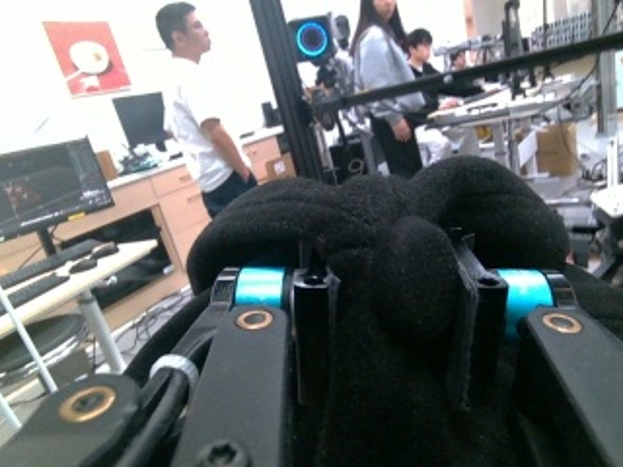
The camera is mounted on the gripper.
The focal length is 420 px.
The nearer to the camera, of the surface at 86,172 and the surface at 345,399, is the surface at 345,399.
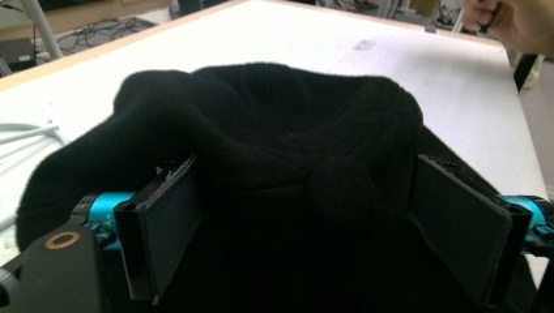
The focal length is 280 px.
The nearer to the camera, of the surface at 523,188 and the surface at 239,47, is the surface at 523,188.
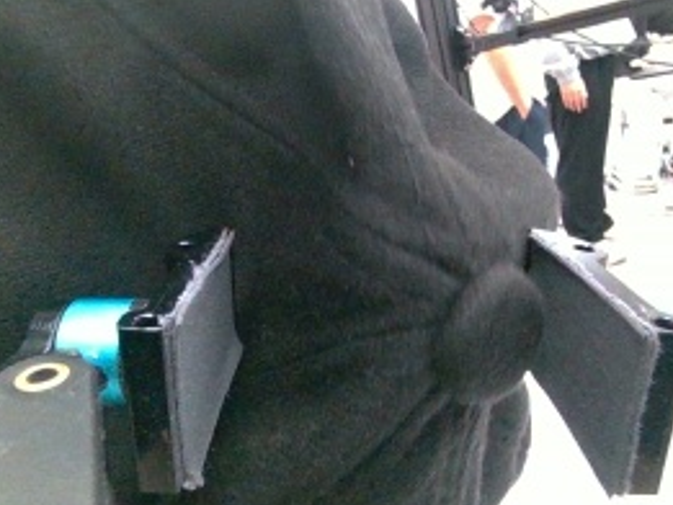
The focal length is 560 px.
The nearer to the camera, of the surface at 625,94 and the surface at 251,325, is the surface at 251,325.
